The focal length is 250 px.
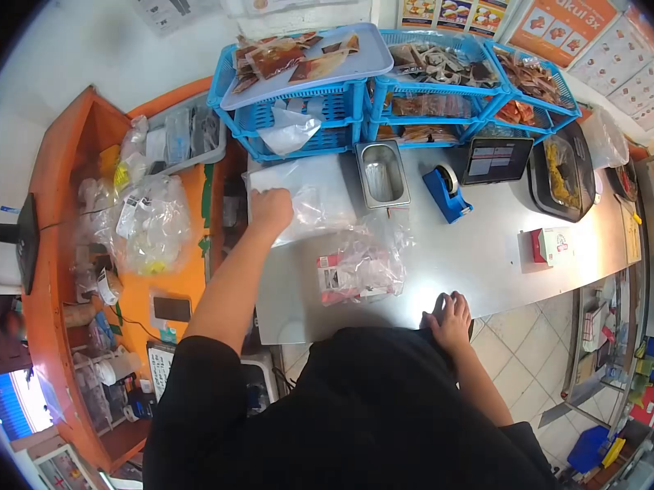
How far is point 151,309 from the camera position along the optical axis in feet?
2.305

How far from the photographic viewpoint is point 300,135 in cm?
53.4

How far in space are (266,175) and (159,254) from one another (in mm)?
386

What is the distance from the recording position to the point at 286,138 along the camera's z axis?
1.760 ft

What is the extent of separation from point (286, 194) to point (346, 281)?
9.54 inches

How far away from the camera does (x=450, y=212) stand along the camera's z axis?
0.627 m

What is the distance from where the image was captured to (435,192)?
2.141 ft

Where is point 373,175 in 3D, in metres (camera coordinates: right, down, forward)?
(0.131, -0.199, 0.687)

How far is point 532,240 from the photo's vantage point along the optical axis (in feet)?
2.061

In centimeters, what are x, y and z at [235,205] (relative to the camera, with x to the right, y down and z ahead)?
(-51.6, -22.5, 133.5)

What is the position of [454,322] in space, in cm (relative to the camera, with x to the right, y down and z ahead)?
(31.9, 19.4, 55.0)

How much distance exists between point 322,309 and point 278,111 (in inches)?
20.49

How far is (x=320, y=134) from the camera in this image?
0.712 metres

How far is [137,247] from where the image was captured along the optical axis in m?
0.563

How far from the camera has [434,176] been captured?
24.83 inches

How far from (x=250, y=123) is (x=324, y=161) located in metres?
0.235
